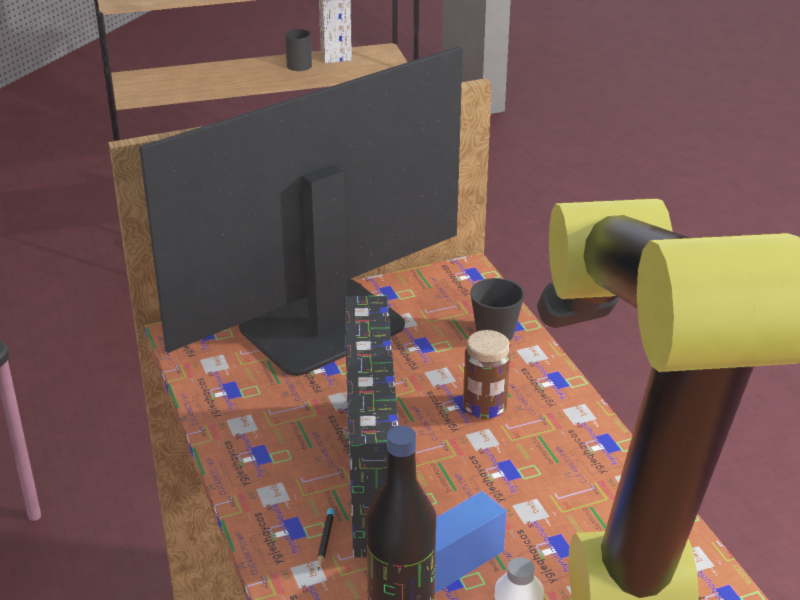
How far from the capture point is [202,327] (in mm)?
1841

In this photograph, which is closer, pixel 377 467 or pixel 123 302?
pixel 377 467

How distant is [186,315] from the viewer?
71.36 inches

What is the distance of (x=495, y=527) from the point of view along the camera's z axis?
156.8 cm

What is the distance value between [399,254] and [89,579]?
113.9 cm

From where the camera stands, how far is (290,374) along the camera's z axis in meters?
1.896

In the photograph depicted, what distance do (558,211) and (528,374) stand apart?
496 millimetres

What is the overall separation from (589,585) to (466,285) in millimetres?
800

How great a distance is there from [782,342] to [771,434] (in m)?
2.146

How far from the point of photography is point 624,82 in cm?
468.4

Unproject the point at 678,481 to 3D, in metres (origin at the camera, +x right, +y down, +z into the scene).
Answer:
(0.260, 0.169, 1.200)

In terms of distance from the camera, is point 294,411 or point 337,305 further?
point 337,305

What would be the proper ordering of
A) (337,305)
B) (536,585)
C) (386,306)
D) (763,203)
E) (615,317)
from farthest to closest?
(763,203) → (615,317) → (337,305) → (386,306) → (536,585)

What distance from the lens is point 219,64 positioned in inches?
139.82

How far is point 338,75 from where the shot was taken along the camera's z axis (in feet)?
11.463

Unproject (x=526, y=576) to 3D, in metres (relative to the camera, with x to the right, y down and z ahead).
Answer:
(0.139, 0.304, 1.415)

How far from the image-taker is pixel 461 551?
1543 millimetres
